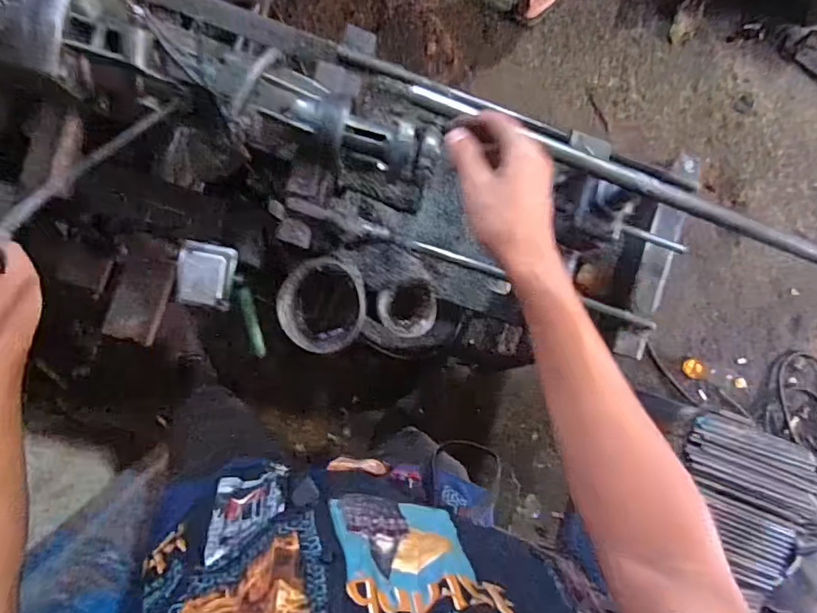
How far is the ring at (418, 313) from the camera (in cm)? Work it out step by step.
Opposite edges: (376, 310), (437, 310)
Actual span ≈ 8.8 cm
Span in the image = 437 - 376 = 61 px
Focal length ≈ 510 px
Depth = focal length × actual span / span in the image = 510 × 8.8 / 61 = 73.6 cm
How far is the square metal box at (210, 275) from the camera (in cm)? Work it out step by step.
Opposite edges: (210, 243), (199, 306)
Actual span ≈ 8.8 cm
Span in the image = √((210 - 199)² + (306 - 243)²) = 64 px
Depth = focal length × actual span / span in the image = 510 × 8.8 / 64 = 70.1 cm
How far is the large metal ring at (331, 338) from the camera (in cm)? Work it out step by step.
Opposite edges: (322, 255), (321, 354)
Actual span ≈ 13.6 cm
Span in the image = √((322 - 321)² + (354 - 255)²) = 99 px
Depth = focal length × actual span / span in the image = 510 × 13.6 / 99 = 70.1 cm
